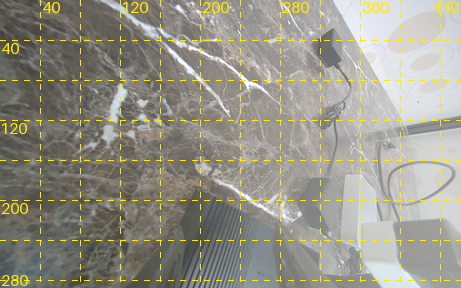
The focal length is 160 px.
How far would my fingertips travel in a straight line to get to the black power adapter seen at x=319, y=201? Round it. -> Roughly 14 centimeters.
